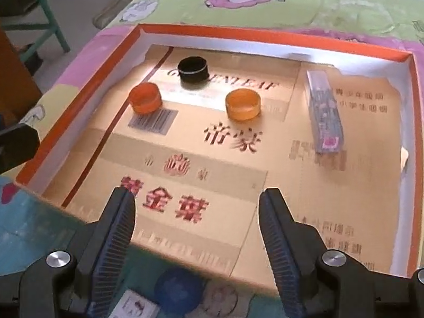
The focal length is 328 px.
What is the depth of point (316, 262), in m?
0.074
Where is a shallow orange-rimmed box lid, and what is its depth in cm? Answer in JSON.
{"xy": [414, 113], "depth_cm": 22.4}
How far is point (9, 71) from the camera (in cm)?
32.4
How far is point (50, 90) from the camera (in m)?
0.364
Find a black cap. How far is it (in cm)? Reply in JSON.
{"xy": [194, 70], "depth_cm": 32.8}
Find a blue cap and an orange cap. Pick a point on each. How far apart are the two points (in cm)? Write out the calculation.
Blue cap: at (179, 287), depth: about 18.3 cm
Orange cap: at (145, 97), depth: about 29.9 cm
Offset across the image: about 12.8 cm
Depth offset = 29.9 - 18.3 = 11.6 cm
Straight-line distance = sqrt(offset across the image^2 + depth offset^2) = sqrt(12.8^2 + 11.6^2) = 17.3 cm
